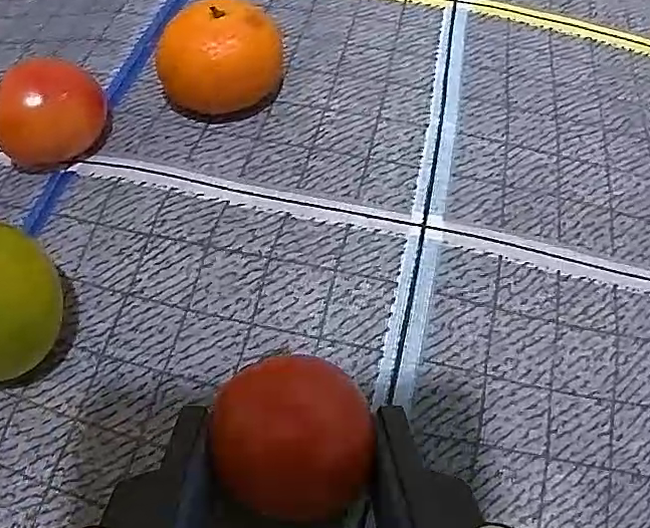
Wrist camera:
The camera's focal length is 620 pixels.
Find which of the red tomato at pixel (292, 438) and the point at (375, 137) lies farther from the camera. For the red tomato at pixel (292, 438) versus the point at (375, 137), the deeper object is the point at (375, 137).
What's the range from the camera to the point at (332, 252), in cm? The range from the camera to the point at (332, 252) is 15.4 cm.
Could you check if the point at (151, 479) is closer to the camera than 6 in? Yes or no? yes
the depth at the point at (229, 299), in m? The point at (229, 299) appears at a camera distance of 0.147 m.
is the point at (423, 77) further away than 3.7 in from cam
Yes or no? yes
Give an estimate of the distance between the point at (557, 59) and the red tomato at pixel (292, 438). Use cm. The actual distance between the point at (557, 59) and the red tomato at pixel (292, 438) is close to 16.6 cm.
